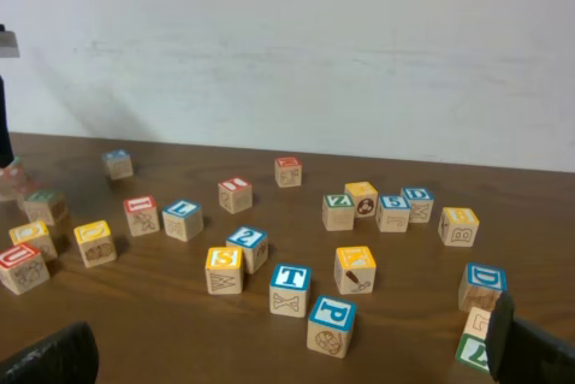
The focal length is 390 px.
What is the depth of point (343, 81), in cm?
55.4
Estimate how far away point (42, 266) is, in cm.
34.9
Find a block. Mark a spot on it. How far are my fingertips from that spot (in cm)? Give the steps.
Where the fingertips would meet: at (289, 358), depth ≈ 9.5 cm
Block: at (332, 317), depth ≈ 28.1 cm
Ahead = object depth - fingertip depth = 28.1 - 9.5 = 18.6 cm
Right of the fingertips ≈ 3.1 cm
Down from the fingertips ≈ 3.8 cm
Straight-line distance = sqrt(ahead^2 + right^2 + down^2) = sqrt(18.6^2 + 3.1^2 + 3.8^2) = 19.2 cm
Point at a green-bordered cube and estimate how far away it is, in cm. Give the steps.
Pixel: (337, 202)
Edges: (338, 194), (338, 230)
Span in the image = 230 - 194 = 36 px
True span ≈ 4.0 cm
Distance from the camera = focal length * true span / span in the image = 390 * 4.0 / 36 = 43.3 cm
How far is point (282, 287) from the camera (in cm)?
30.9
